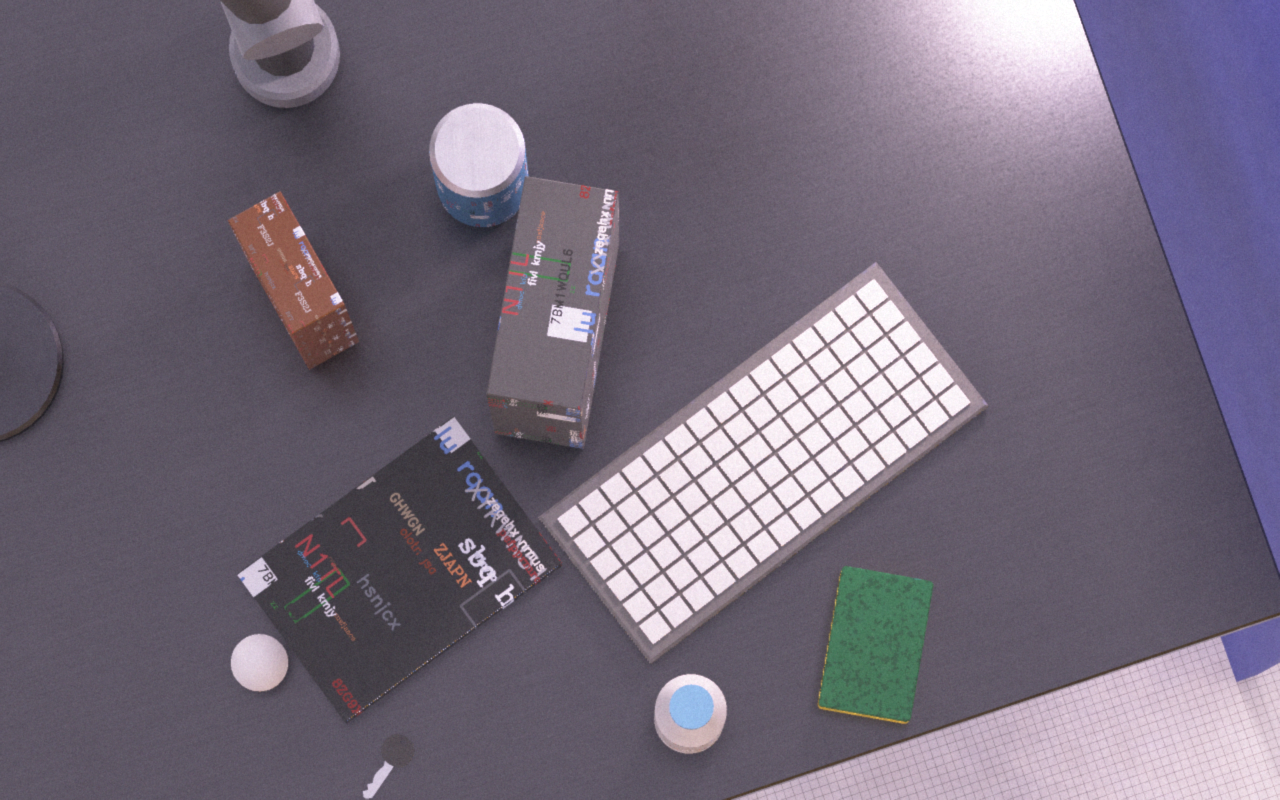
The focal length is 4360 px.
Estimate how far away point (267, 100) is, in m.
3.105
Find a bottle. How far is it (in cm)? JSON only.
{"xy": [690, 713], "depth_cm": 294.4}
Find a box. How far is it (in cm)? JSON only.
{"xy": [554, 312], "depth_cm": 290.3}
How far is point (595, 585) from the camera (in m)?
3.064
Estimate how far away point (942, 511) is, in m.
3.086
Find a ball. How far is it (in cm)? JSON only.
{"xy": [259, 662], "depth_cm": 303.0}
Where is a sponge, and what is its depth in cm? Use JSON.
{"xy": [875, 644], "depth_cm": 304.8}
